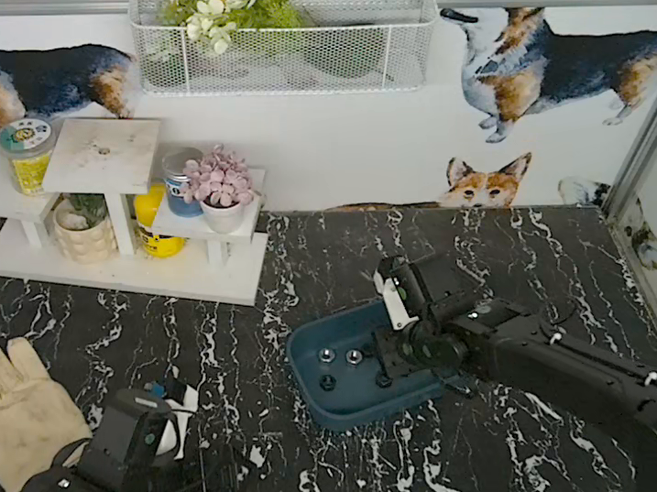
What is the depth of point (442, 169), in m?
1.219
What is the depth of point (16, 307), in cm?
111.8
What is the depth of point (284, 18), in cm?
83.6
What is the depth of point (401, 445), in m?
0.955
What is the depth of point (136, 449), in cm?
65.8
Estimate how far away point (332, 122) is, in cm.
112.7
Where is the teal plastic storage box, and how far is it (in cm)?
(338, 369), 103.0 cm
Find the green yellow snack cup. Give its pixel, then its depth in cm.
(28, 142), 99.4 cm
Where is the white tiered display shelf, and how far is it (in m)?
(103, 221), 1.108 m
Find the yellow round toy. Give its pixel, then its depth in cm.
(147, 204), 107.1 cm
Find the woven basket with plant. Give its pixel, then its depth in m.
(85, 233), 1.105 m
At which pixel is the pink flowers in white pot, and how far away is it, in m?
(220, 181), 0.915 m
